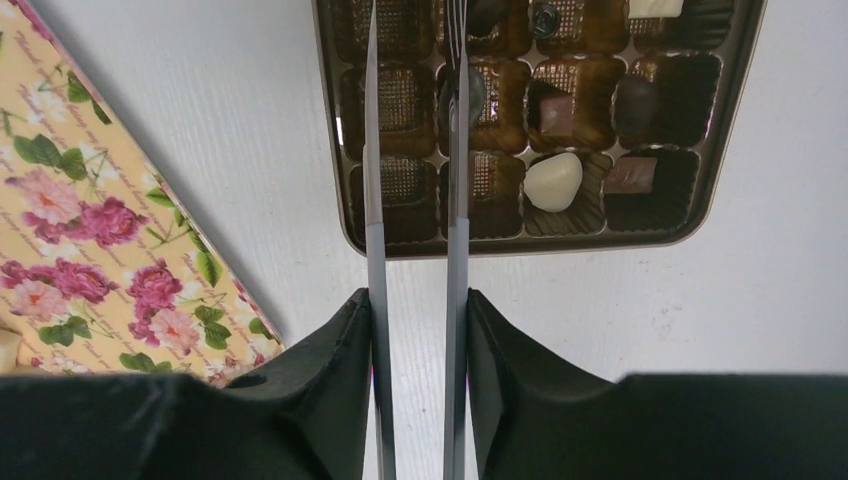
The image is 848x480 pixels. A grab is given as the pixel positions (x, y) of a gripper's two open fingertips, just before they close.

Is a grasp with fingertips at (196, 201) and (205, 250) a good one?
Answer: No

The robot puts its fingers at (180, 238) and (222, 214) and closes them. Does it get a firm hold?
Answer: Yes

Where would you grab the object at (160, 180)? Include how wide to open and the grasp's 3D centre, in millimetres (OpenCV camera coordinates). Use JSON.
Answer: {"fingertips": [[188, 252], [244, 245]], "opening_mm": 36, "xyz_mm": [-129, 3, 267]}

